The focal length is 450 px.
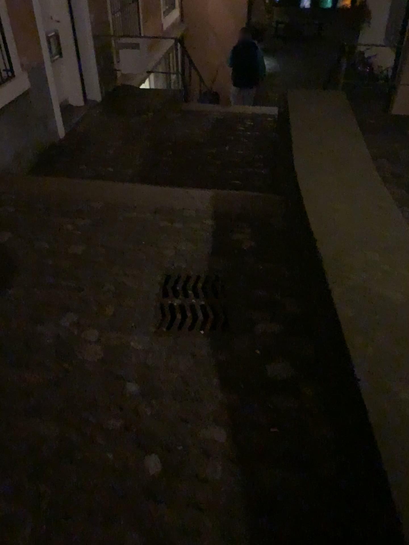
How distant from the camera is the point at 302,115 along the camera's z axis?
3521 millimetres

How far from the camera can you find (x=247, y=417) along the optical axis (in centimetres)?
178

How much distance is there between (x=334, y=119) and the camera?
3.35m

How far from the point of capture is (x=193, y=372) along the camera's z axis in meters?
1.98

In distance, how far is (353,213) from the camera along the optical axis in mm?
2361

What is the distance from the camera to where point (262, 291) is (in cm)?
243

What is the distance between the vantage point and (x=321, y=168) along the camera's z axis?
275 cm

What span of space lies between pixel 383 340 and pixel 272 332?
0.62m

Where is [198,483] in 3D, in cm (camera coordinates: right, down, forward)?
(-2, 74, 155)

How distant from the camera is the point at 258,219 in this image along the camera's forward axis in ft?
9.84

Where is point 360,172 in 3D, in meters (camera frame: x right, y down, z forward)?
(0.93, -0.56, 2.69)

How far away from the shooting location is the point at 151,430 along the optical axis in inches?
68.5

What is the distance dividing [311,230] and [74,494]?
1.58 m

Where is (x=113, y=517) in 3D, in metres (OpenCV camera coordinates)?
(-0.30, 0.82, 1.48)
